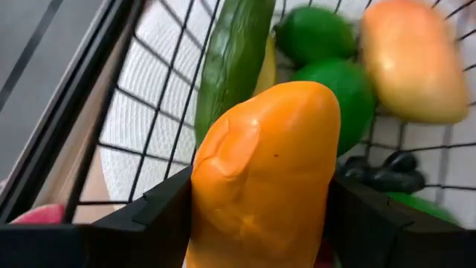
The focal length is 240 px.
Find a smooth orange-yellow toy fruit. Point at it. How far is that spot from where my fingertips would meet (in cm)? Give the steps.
Where the fingertips would meet: at (261, 178), depth: about 11.0 cm
Smooth orange-yellow toy fruit: at (260, 179), depth: about 7.6 cm
Ahead = object depth - fingertip depth = 7.6 - 11.0 = -3.4 cm
Right of the fingertips: about -0.3 cm
Down from the fingertips: about -0.5 cm
Straight-line distance = sqrt(ahead^2 + right^2 + down^2) = sqrt((-3.4)^2 + (-0.3)^2 + (-0.5)^2) = 3.4 cm
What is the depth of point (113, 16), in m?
0.273
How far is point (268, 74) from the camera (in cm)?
17.6
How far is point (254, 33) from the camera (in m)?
0.164
